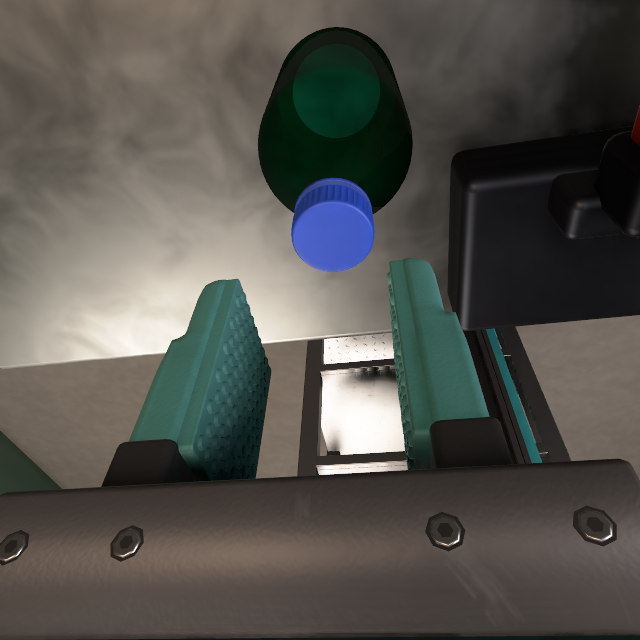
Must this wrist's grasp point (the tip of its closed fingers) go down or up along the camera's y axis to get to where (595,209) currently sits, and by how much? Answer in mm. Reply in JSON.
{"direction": "up", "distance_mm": 55}

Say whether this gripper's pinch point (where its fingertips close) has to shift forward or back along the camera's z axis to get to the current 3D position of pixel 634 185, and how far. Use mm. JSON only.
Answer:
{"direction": "forward", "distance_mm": 63}

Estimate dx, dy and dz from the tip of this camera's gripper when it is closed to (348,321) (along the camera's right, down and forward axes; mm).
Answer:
(23, 1, 263)

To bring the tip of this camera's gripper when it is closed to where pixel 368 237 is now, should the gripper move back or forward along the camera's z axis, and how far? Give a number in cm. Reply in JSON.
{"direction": "forward", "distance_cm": 2.1}

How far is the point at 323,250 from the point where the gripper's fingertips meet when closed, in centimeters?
3.5

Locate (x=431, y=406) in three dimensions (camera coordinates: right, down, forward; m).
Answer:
(0.019, 0.015, 0.080)

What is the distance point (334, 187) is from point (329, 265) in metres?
0.026

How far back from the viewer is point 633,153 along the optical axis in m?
0.198

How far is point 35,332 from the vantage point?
416 millimetres

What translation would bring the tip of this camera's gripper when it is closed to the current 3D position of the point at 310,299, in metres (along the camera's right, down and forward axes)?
(-0.009, -0.018, 0.248)

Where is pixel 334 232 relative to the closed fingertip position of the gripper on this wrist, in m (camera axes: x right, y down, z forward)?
(0.004, -0.030, 0.020)

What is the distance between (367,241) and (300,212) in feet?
0.079

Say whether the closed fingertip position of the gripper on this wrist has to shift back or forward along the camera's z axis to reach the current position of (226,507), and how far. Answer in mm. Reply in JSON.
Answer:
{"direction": "back", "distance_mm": 66}

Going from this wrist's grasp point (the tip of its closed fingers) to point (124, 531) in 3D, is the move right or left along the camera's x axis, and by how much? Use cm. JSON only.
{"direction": "left", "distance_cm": 2.9}

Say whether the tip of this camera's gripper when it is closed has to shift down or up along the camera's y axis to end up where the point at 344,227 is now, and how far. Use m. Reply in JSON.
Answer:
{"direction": "up", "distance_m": 0.031}

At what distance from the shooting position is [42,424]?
6.616 ft

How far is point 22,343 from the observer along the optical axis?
42.7 cm

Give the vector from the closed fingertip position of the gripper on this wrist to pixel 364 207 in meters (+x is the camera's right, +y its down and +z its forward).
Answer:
(0.013, -0.037, 0.018)

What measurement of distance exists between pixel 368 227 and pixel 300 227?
0.88 inches

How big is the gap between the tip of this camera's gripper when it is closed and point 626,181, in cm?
16.1
